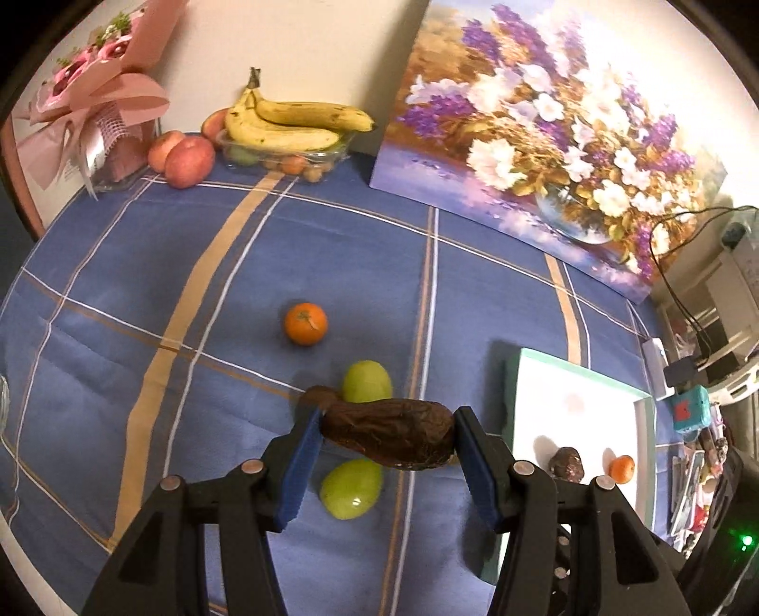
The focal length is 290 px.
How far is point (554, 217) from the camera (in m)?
0.359
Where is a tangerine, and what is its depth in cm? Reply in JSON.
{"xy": [306, 323], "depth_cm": 22.8}
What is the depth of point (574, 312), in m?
0.353
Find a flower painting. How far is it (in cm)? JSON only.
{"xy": [546, 133], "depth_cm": 27.0}
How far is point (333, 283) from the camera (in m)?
0.279
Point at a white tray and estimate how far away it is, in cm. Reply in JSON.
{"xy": [569, 379], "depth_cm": 29.6}
